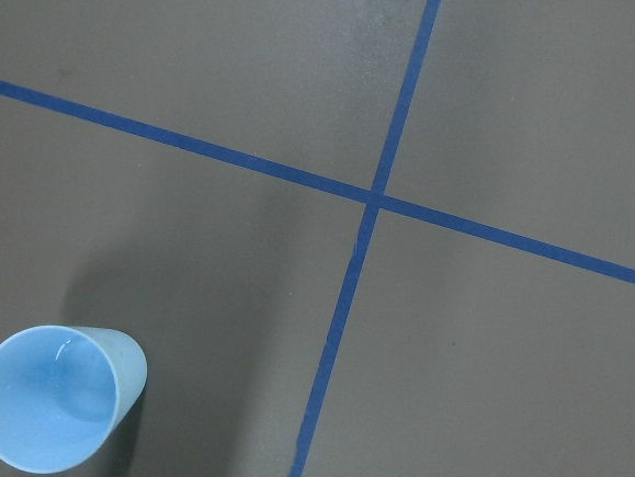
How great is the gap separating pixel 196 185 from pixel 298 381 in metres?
0.159

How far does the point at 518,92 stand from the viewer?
38.2 cm

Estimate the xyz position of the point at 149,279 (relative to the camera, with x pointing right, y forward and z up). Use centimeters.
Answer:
(-12.0, 36.3, -2.9)

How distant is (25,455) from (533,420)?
32.7 cm

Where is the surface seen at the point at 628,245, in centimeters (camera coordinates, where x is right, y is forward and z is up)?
(23.4, 37.7, -0.5)

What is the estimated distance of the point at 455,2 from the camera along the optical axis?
1.264 ft

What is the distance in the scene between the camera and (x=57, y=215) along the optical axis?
0.364 metres

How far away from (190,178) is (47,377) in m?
0.163

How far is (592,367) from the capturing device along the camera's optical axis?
369 mm

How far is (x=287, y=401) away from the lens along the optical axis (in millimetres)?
360

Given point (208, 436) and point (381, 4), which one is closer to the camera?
point (208, 436)

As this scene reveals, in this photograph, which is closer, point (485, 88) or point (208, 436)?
point (208, 436)

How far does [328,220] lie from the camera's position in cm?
37.1

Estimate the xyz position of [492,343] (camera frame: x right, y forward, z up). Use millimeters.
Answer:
(128, 368, -77)

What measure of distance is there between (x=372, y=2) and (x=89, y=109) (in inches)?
8.89

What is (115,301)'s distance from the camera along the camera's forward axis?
36.2cm

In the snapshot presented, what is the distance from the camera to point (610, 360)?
14.58 inches

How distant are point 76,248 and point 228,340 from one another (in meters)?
0.127

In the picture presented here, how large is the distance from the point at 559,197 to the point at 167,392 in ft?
1.049

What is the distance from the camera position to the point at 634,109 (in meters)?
0.384
